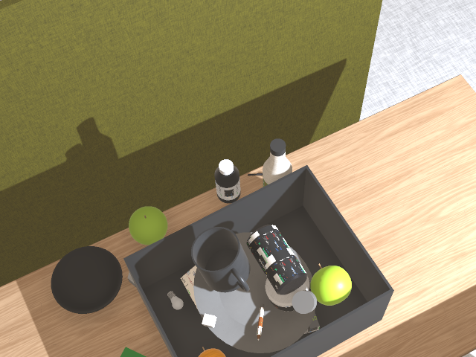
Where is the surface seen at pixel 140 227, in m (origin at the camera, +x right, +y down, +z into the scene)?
(-0.200, 0.101, 1.549)

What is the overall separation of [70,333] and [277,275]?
17.90 inches

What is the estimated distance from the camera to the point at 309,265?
156.7cm

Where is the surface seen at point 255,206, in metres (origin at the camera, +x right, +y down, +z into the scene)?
(0.035, 0.056, 1.511)

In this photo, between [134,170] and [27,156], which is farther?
[134,170]

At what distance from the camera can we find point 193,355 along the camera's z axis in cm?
148.7

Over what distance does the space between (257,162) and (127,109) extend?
663 millimetres

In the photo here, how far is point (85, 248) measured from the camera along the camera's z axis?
157.3cm

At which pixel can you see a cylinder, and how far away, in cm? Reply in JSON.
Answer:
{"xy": [304, 302], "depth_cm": 138.4}

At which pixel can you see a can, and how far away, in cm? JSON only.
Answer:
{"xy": [277, 259], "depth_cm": 138.6}

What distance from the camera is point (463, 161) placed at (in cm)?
167.4

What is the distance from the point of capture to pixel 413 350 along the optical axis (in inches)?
58.19

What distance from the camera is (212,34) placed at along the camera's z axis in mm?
1794

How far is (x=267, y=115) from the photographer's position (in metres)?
2.22

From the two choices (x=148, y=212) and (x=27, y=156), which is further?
(x=27, y=156)

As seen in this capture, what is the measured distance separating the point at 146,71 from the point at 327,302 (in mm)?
727

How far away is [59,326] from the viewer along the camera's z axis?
5.014ft

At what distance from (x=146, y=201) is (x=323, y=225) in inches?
34.36

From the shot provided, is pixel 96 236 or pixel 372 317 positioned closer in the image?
pixel 372 317
